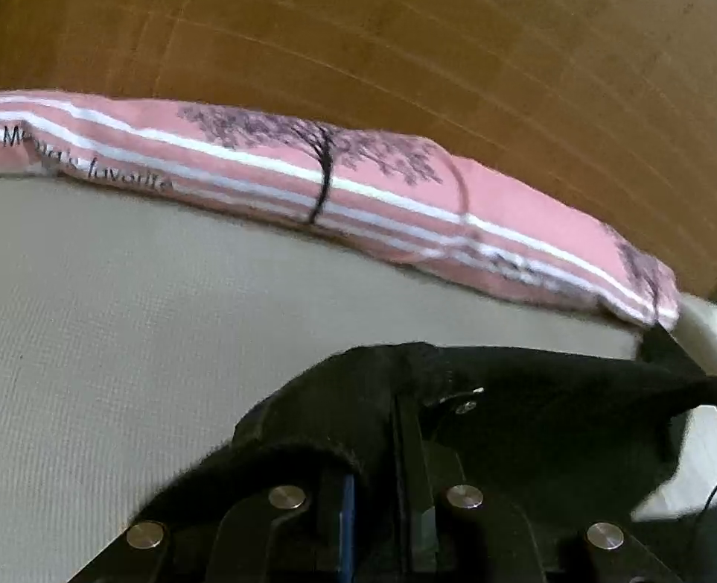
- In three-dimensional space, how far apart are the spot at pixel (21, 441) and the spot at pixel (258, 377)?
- Looks like 15.6 cm.
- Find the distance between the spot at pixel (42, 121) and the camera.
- Depth: 27.8 cm.
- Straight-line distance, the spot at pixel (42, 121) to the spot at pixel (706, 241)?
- approx 107.8 cm
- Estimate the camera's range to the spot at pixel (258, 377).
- Roughly 28.9 cm from the viewpoint.
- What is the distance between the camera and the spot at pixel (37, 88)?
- I'd estimate 40.1 cm.
